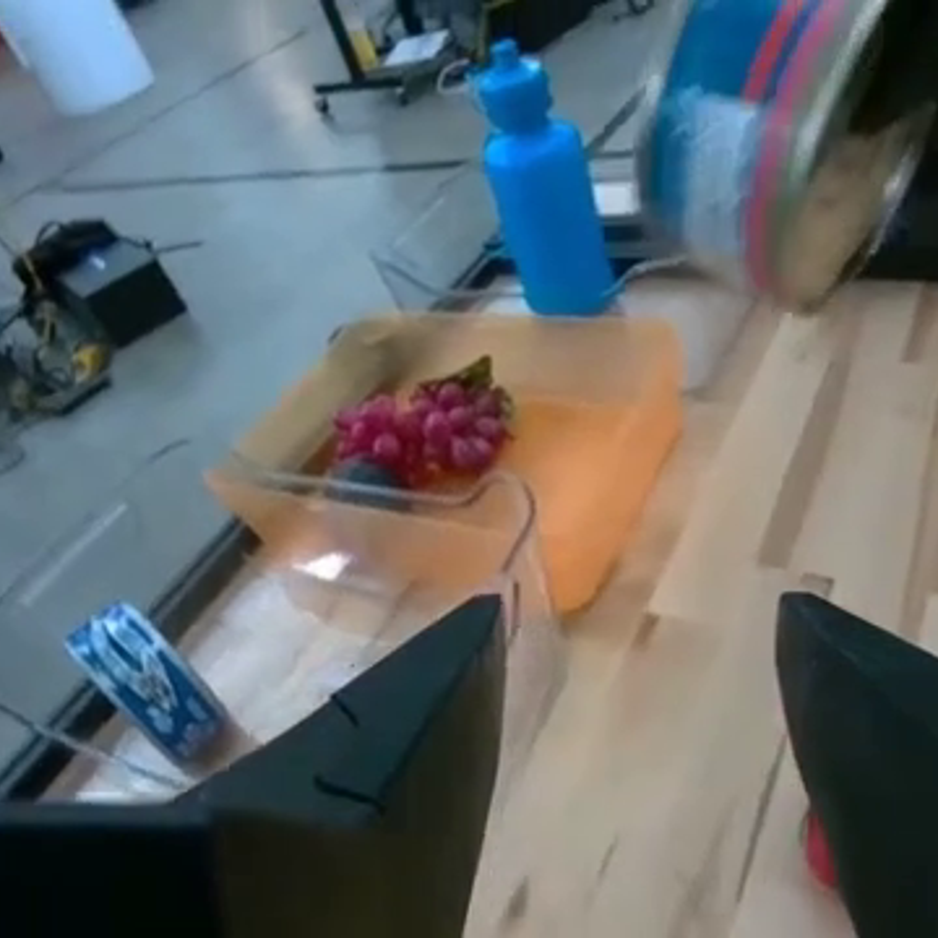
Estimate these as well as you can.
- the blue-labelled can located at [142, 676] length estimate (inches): 3.4
